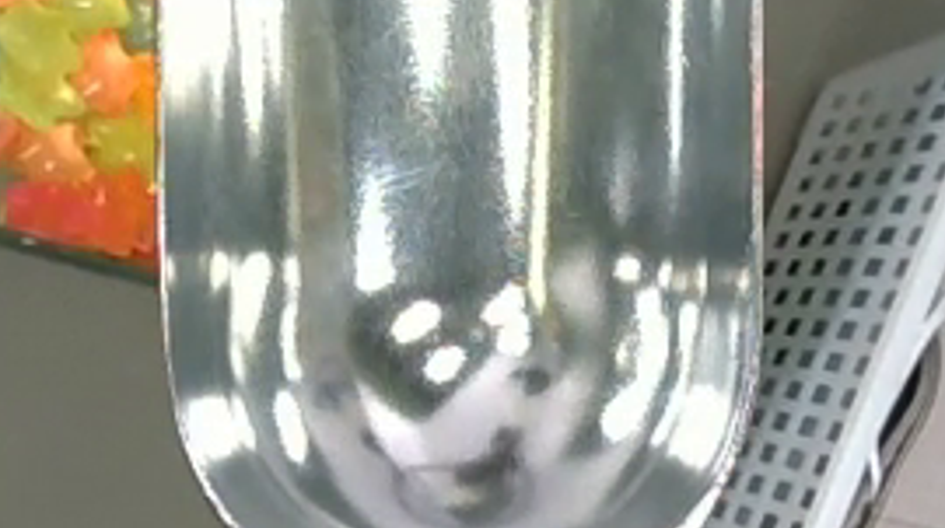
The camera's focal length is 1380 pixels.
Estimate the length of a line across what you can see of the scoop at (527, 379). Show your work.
Physical span ≈ 4.9 cm
Opposite edges: (173, 379), (750, 379)
Span in the image = 750 - 173 = 577 px
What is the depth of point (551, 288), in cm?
11.5
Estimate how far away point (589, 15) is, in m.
0.11
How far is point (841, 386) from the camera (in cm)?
40.4
